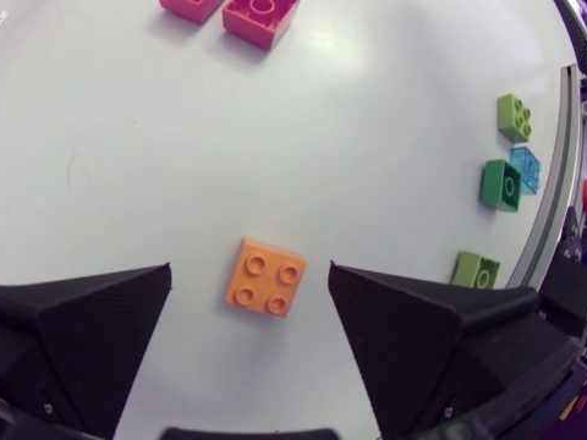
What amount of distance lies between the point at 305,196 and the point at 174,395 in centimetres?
15.3

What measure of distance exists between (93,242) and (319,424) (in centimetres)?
20.1

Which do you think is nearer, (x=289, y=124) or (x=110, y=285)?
(x=110, y=285)

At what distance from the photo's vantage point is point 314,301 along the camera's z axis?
6.14 inches

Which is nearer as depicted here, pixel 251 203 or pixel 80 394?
pixel 80 394

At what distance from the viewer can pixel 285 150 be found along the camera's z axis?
0.474 feet

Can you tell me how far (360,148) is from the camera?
15.4cm

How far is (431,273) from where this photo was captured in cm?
17.3

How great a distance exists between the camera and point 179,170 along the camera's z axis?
133 mm

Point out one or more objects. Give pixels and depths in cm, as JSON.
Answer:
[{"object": "orange brick", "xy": [267, 278], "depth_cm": 12.9}]

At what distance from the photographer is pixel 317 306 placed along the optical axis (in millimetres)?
157

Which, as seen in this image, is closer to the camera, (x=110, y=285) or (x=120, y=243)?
(x=110, y=285)

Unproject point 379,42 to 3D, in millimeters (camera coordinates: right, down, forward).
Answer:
(63, -116, 152)

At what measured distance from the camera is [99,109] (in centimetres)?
11.9

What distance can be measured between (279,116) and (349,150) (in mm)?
44

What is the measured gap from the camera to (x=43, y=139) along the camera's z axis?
0.11 meters

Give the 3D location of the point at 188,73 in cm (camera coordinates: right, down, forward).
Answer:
(-5.5, -8.1, 12.9)

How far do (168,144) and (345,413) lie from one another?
22.1 cm
